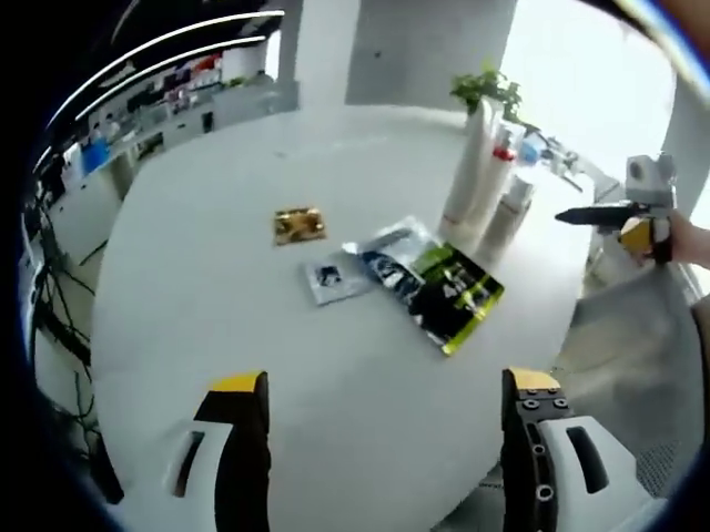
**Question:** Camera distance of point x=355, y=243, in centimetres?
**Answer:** 27.2 centimetres

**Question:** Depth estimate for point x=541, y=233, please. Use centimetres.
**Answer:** 35.3 centimetres

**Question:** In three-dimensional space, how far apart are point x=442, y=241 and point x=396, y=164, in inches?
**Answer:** 9.6 inches

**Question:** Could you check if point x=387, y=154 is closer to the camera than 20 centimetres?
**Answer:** No

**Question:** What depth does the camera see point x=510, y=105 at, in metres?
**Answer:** 0.701 metres

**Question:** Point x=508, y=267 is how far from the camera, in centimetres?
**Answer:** 27.6 centimetres

